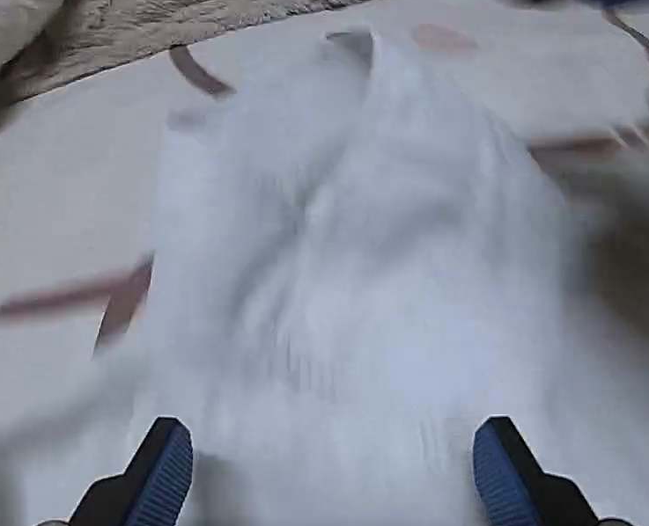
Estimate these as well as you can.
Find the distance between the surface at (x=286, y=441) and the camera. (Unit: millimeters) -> ~142 millimeters
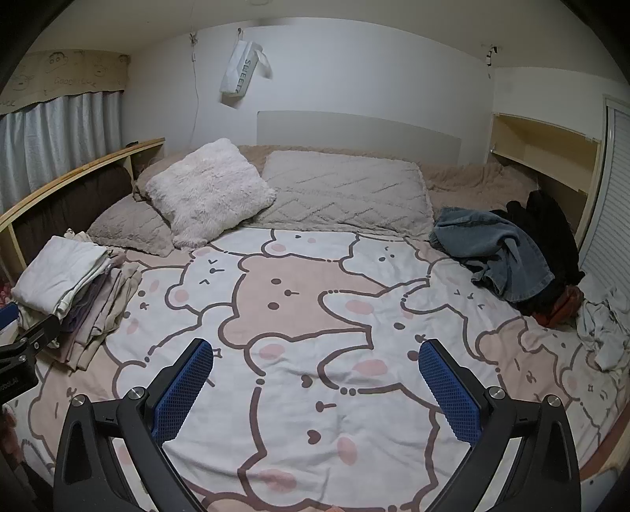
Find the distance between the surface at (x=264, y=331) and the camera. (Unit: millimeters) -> ~446 millimeters
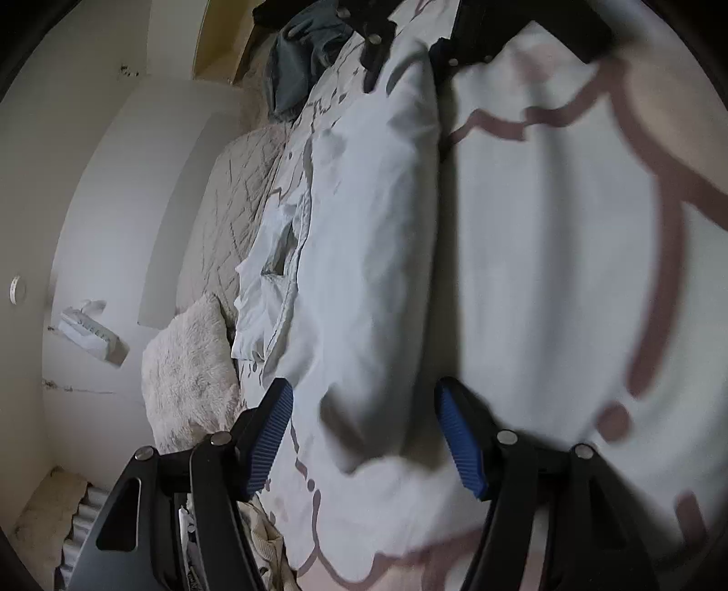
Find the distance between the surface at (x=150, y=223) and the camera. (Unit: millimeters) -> ~934 millimeters
